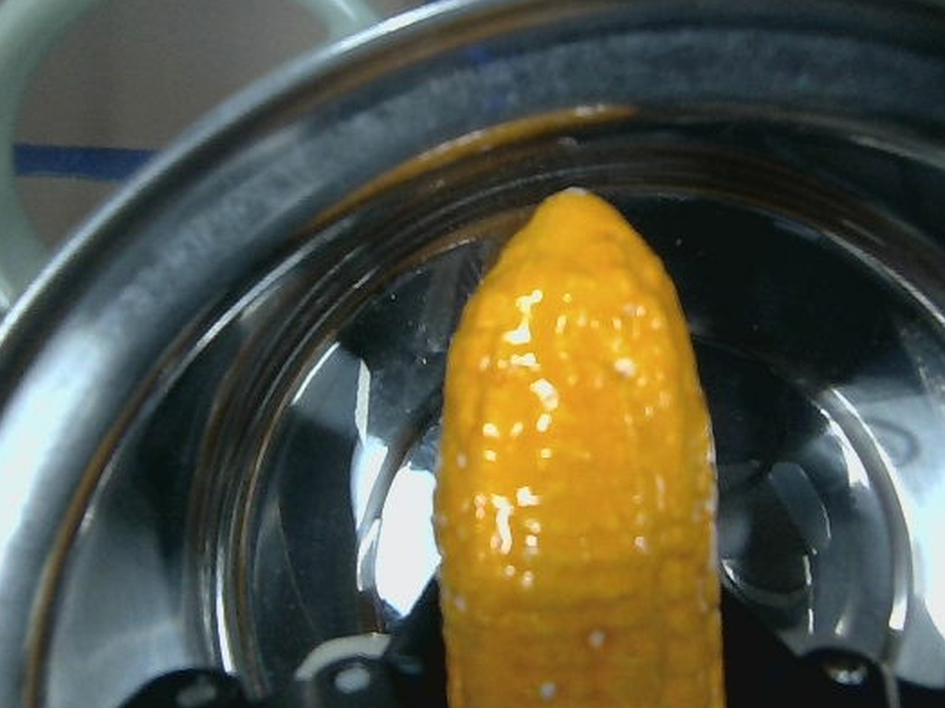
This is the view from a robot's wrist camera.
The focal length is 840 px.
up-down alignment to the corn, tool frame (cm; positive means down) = -4
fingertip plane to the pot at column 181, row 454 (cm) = 1
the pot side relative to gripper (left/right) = left
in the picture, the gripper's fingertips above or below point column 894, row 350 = below
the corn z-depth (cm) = 12
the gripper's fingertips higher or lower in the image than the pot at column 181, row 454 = lower
